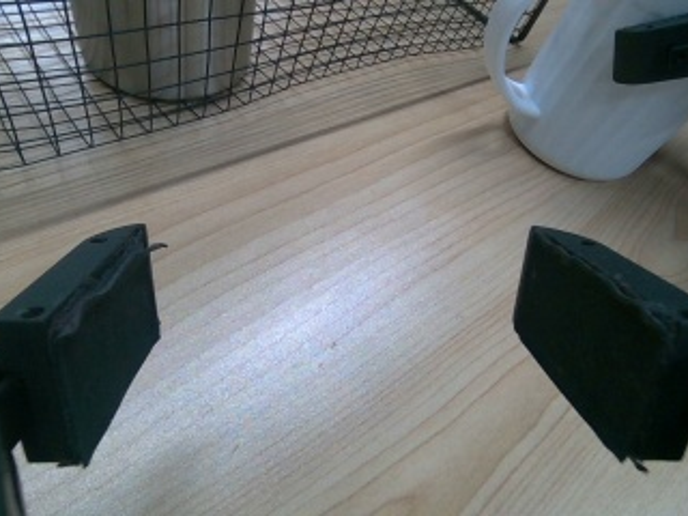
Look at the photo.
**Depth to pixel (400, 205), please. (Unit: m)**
approximately 0.226 m

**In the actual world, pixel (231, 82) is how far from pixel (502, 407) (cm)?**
approximately 19.6 cm

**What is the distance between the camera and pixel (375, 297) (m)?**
approximately 0.190 m

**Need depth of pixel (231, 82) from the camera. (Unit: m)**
approximately 0.236 m

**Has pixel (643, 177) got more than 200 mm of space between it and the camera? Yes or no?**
yes

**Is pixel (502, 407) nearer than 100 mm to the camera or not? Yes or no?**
no

